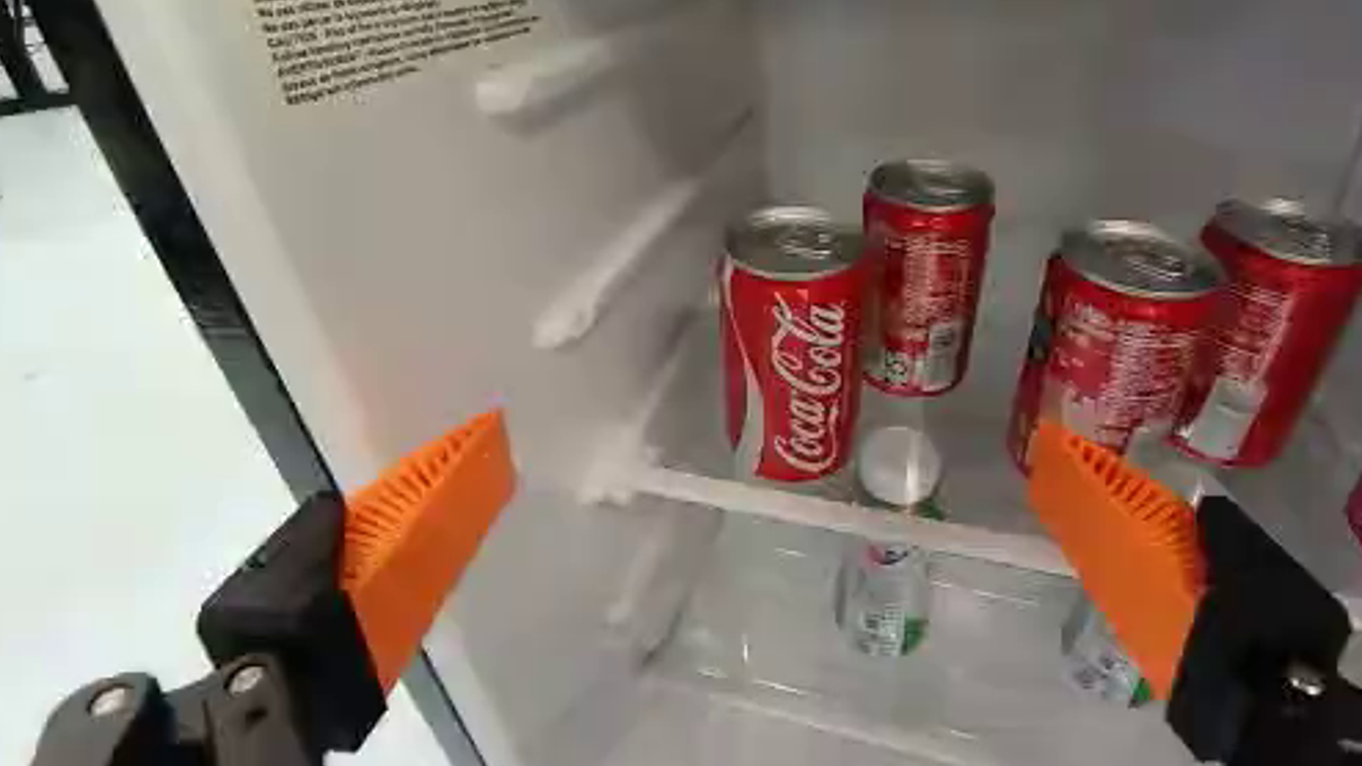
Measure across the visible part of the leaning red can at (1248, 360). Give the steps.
True size: about 10.9 cm
Edge pixels: (1213, 463), (1302, 208)
Apparent size = sqrt((1302 - 1213)^2 + (463 - 208)^2) = 270 px
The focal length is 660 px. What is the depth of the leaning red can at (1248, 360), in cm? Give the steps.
Depth = focal length * true size / apparent size = 660 * 10.9 / 270 = 26.6 cm
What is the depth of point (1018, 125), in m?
0.427
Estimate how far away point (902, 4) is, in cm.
40.6
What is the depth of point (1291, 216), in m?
0.256
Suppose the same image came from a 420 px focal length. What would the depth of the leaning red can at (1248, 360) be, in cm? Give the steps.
Depth = focal length * true size / apparent size = 420 * 10.9 / 270 = 17.0 cm
